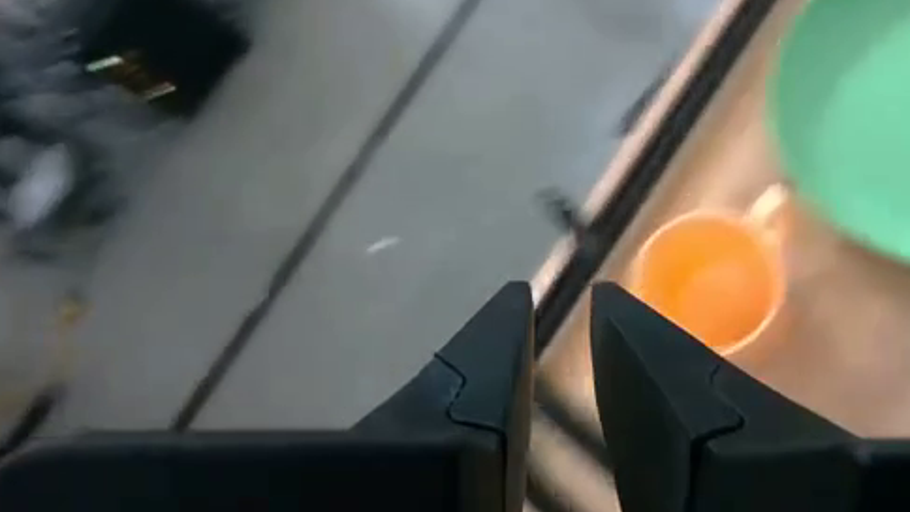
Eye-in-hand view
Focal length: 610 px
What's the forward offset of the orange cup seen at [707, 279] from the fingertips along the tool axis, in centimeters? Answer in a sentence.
For the fingertips to be even with the orange cup seen at [707, 279], the arm must advance 28.7 cm.
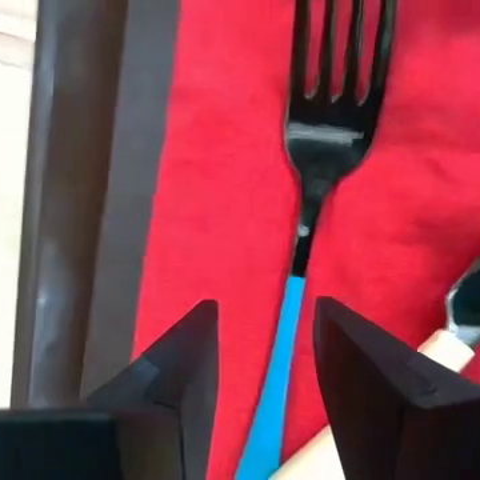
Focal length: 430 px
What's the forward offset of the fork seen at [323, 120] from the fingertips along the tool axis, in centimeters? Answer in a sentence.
For the fingertips to be even with the fork seen at [323, 120], the arm must advance 3.1 cm.
